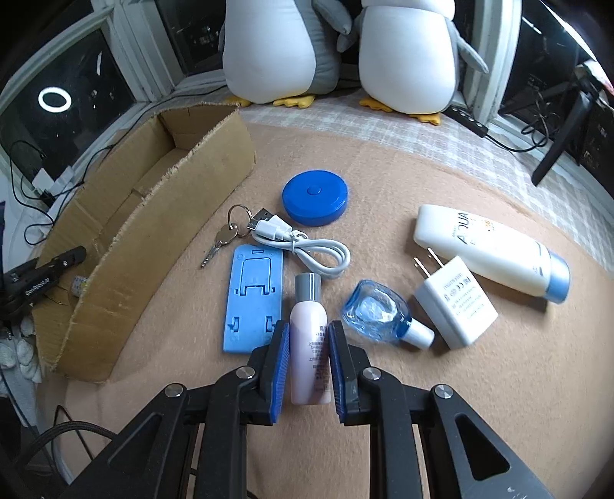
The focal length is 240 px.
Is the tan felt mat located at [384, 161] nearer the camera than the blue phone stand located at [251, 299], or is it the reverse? the blue phone stand
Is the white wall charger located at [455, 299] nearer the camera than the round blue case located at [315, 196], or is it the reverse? the white wall charger
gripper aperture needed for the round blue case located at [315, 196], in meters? 0.049 m
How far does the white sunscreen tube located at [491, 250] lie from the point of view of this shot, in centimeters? 12.1 cm
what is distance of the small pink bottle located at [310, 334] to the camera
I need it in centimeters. 11.5 cm
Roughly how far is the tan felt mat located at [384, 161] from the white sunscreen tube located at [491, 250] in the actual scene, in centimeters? 12.4 cm
